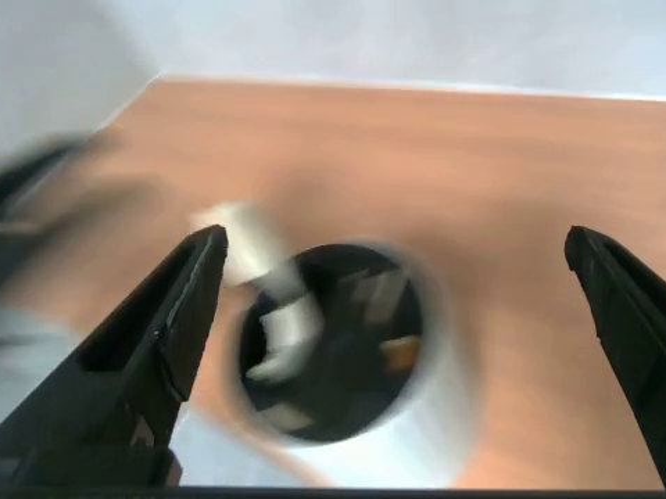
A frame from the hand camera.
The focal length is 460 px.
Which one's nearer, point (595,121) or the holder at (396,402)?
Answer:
The holder at (396,402).
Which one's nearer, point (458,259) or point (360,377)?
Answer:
Point (360,377).
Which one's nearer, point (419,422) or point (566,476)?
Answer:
Point (419,422).
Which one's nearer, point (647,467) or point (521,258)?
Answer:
Point (647,467).
